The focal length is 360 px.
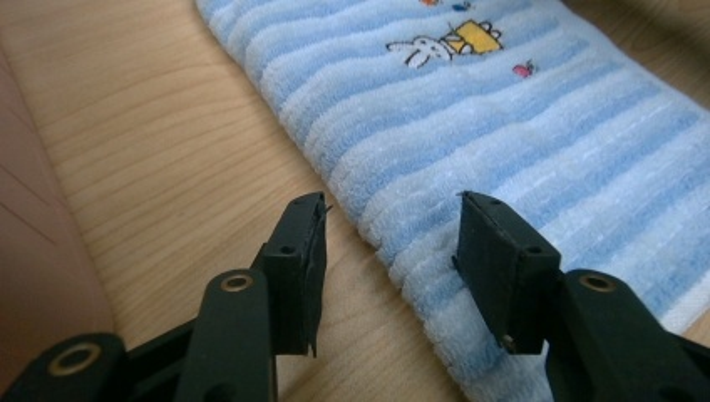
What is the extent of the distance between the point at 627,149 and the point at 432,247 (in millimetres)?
94

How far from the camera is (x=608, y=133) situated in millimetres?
144

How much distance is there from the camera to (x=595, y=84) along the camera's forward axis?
156 millimetres

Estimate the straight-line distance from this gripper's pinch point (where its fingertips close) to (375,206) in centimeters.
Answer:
0.7

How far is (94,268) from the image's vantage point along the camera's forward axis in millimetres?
115

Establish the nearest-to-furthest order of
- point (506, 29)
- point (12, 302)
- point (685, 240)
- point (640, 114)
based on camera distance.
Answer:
point (12, 302), point (685, 240), point (640, 114), point (506, 29)

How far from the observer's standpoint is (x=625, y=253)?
4.77 inches

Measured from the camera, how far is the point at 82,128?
5.78 inches

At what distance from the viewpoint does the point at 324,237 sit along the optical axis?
0.317 ft

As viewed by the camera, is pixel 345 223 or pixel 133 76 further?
pixel 133 76

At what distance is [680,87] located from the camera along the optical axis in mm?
173

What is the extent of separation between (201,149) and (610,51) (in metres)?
0.186

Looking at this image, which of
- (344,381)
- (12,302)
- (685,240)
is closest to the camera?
(12,302)

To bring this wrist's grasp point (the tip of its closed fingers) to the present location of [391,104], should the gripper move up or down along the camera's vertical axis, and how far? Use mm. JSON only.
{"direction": "up", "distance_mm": 44}

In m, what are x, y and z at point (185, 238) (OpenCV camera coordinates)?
(-0.058, 0.013, 0.124)

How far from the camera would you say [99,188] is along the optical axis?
133 mm

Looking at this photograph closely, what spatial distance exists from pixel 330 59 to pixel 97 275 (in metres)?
0.113

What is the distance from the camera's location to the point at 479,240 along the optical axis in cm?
8.5

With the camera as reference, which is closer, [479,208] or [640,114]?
[479,208]

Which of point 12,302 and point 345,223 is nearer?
point 12,302

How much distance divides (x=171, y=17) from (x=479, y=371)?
0.686 ft

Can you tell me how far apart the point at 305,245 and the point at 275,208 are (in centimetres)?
5.9

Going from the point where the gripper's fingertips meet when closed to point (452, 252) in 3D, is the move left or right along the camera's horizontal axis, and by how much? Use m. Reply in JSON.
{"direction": "right", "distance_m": 0.017}

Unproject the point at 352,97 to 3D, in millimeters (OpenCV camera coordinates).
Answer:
(-1, -38, 135)

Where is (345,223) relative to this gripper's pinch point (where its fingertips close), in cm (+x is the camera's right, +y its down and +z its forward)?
(-1.3, 0.0, 1.5)

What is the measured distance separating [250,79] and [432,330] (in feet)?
0.412

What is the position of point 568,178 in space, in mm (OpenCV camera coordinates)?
(78, -8, 133)
